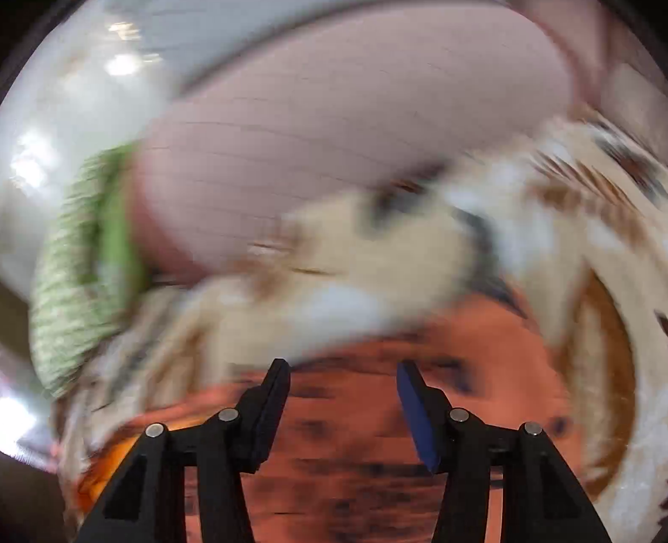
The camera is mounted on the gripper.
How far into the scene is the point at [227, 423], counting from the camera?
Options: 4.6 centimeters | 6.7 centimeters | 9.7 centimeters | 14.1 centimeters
6.7 centimeters
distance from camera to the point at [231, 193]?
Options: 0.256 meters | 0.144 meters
0.256 meters
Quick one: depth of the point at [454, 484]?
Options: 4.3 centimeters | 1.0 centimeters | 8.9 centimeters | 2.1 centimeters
4.3 centimeters
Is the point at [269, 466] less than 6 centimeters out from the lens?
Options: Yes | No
No
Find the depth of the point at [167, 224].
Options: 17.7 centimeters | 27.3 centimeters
27.3 centimeters
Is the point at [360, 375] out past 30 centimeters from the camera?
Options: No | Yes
No
